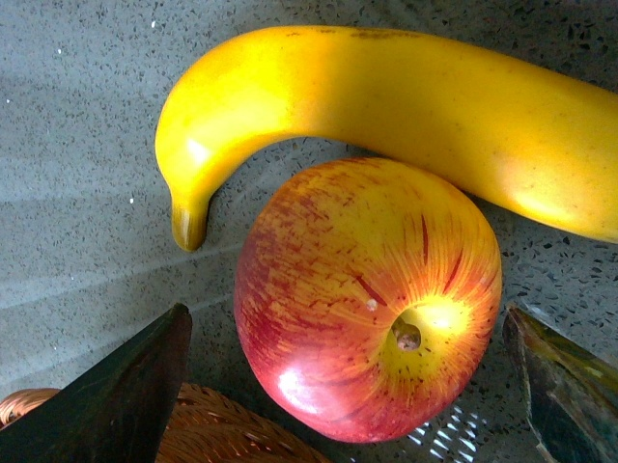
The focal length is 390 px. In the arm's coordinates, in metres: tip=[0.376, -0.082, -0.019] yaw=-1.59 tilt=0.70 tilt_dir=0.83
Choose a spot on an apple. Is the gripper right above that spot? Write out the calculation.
Apple: at (368, 286)
Spot straight below the gripper: (342, 318)
Offset right in the image ≈ 0.014 m
Offset up in the image ≈ 0.013 m
Image right, in the arm's axes = (cos(yaw), sin(yaw)) = (cos(-1.59), sin(-1.59)) = (-0.019, -1.000)
Image up, in the arm's axes = (-sin(yaw), cos(yaw)) = (1.000, -0.019)
Move = offset right × image right + offset up × image up = 0.014 × (-0.019, -1.000) + 0.013 × (1.000, -0.019) = (0.013, -0.014) m
New position = tip + move = (0.376, -0.082) + (0.013, -0.014) = (0.389, -0.096) m
Length of the move = √(0.013² + (-0.014)²) = 0.019 m
Lined up (within 0.02 m)? 0.019 < 0.02, so yes
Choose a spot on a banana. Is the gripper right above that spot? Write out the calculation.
Banana: at (519, 134)
Spot straight below the gripper: (342, 318)
Offset right in the image ≈ 0.037 m
Offset up in the image ≈ 0.048 m
Image right, in the arm's axes = (cos(yaw), sin(yaw)) = (cos(-1.59), sin(-1.59)) = (-0.019, -1.000)
Image up, in the arm's axes = (-sin(yaw), cos(yaw)) = (1.000, -0.019)
Move = offset right × image right + offset up × image up = 0.037 × (-0.019, -1.000) + 0.048 × (1.000, -0.019) = (0.047, -0.038) m
New position = tip + move = (0.376, -0.082) + (0.047, -0.038) = (0.423, -0.120) m
Length of the move = √(0.047² + (-0.038)²) = 0.060 m
Lined up (within 0.02 m)? 0.060 ≥ 0.02, so no
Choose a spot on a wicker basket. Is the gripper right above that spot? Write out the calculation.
Wicker basket: at (210, 429)
Spot straight below the gripper: (342, 318)
Offset right in the image ≈ -0.067 m
Offset up in the image ≈ -0.062 m
Image right, in the arm's axes = (cos(yaw), sin(yaw)) = (cos(-1.59), sin(-1.59)) = (-0.019, -1.000)
Image up, in the arm's axes = (-sin(yaw), cos(yaw)) = (1.000, -0.019)
Move = offset right × image right + offset up × image up = -0.067 × (-0.019, -1.000) + (-0.062) × (1.000, -0.019) = (-0.061, 0.068) m
New position = tip + move = (0.376, -0.082) + (-0.061, 0.068) = (0.315, -0.014) m
Length of the move = √((-0.061)² + 0.068²) = 0.091 m
Lined up (within 0.02 m)? 0.091 ≥ 0.02, so no
